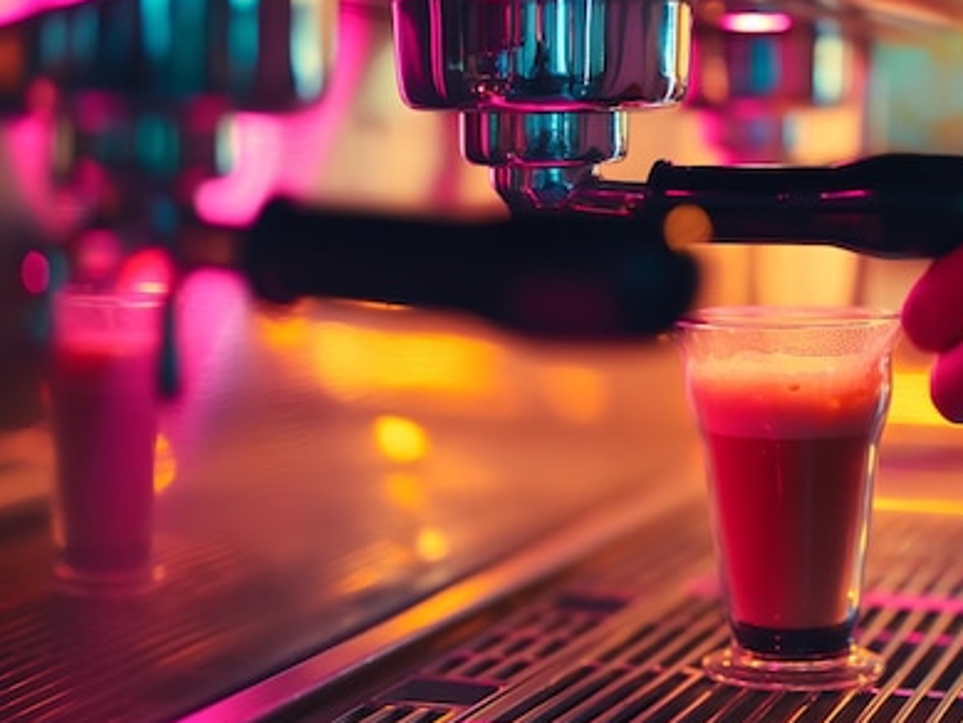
- Find the depth of the glass cup at 788,481.
- The camera is 78.7 cm from the glass cup at 788,481.
- What's the camera's distance to the spot at 602,283?
- Somewhere near 61.9 cm.
- I need the actual distance from the glass cup at 788,481 to the spot at 13,350, not the on-screen one.
- They're about 21.3 cm apart.
- How far do you reckon the spot at 273,484 is from the spot at 602,283?
- Close to 29.5 cm.
